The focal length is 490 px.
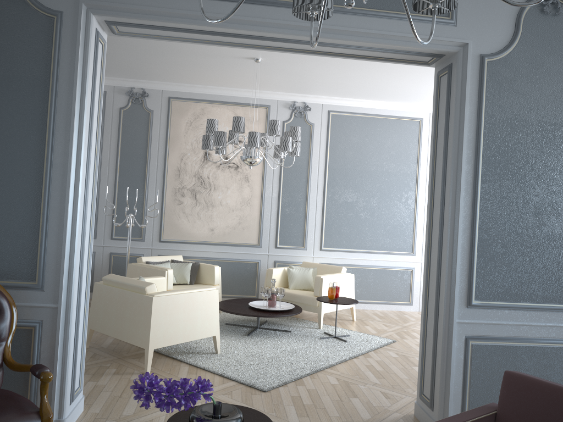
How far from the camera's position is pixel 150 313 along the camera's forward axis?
11.6 ft

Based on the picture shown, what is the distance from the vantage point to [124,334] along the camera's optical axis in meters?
3.69

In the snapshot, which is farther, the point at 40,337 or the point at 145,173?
the point at 145,173

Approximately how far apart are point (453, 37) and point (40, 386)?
274cm

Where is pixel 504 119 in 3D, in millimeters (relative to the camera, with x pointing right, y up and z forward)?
(1279, 475, 2789)

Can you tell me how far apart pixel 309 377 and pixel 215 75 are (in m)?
3.54

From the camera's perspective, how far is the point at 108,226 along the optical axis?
606 cm

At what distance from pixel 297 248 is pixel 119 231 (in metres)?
2.26

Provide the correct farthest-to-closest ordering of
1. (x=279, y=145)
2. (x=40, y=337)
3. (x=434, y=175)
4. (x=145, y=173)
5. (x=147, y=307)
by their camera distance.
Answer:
(x=145, y=173)
(x=279, y=145)
(x=147, y=307)
(x=434, y=175)
(x=40, y=337)

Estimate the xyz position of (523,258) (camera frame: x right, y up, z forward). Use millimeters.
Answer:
(1384, -321, 2792)

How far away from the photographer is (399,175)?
649cm

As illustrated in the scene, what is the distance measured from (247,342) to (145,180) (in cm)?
268

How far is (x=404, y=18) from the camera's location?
107 inches

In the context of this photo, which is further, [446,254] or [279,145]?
[279,145]

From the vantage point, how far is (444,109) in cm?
291

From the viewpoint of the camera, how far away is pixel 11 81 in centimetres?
249

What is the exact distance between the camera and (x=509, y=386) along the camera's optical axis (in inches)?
76.8

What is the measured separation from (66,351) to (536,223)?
2.67 metres

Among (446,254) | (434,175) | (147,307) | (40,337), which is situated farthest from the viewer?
(147,307)

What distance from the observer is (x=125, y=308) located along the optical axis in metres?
3.72

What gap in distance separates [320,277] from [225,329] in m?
1.14

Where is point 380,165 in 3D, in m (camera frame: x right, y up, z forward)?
(1.31, 0.49, 6.46)

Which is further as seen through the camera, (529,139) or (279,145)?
(279,145)
